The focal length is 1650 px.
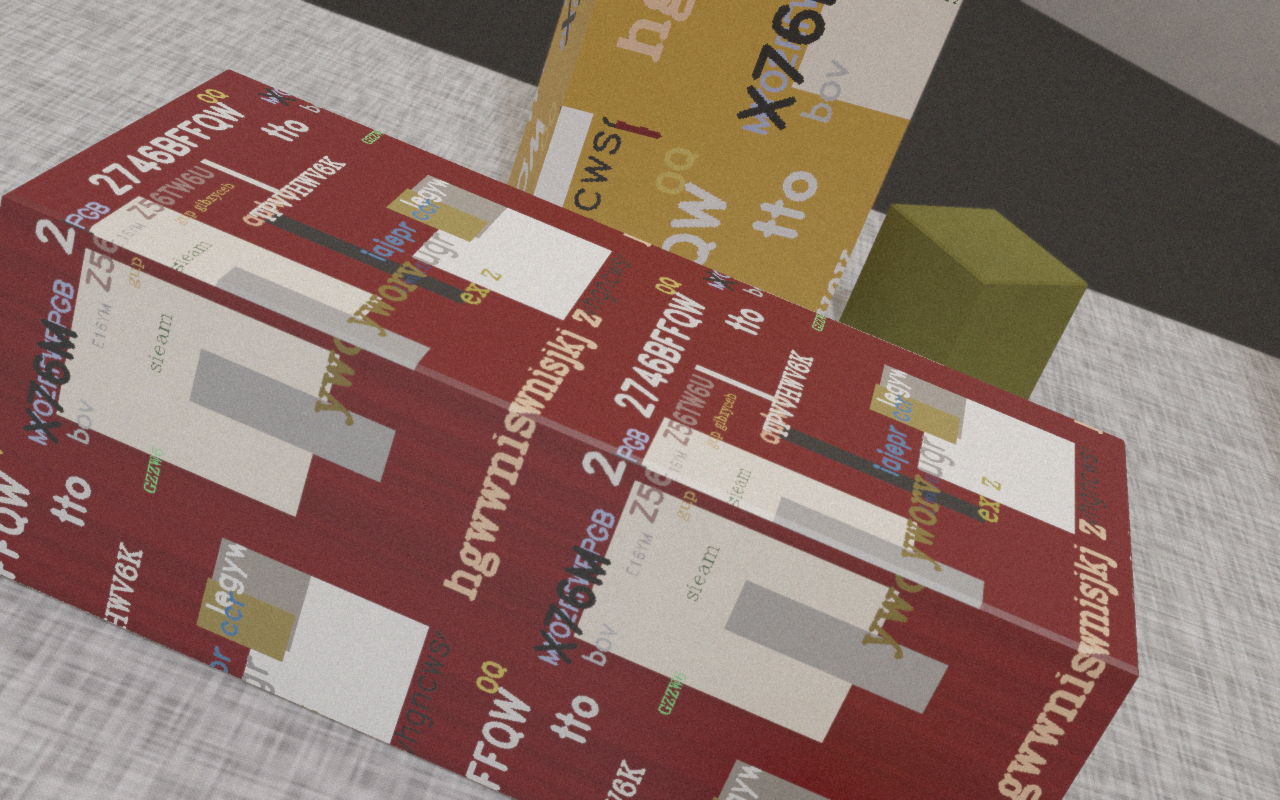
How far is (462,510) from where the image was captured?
259mm

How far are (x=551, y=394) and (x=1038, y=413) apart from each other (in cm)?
10.2

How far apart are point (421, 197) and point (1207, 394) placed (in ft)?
1.080

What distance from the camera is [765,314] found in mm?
305

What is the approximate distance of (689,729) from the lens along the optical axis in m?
0.267

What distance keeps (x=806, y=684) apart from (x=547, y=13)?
97.61 inches

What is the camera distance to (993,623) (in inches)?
9.67

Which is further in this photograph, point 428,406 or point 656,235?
point 656,235

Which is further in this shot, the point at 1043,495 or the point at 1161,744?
the point at 1161,744

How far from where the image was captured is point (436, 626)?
10.63 inches

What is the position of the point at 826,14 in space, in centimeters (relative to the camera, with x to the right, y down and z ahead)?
(4.7, -9.7, 41.6)

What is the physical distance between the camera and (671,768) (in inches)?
10.68

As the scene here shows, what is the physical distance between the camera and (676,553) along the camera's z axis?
0.253 metres

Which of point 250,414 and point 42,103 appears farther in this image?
point 42,103

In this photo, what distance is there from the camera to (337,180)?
0.965 ft

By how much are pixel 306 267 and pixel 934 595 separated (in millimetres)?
111

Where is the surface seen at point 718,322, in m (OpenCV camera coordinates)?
(0.014, -0.014, 0.296)

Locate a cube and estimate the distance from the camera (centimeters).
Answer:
(965, 294), 44.5 centimeters
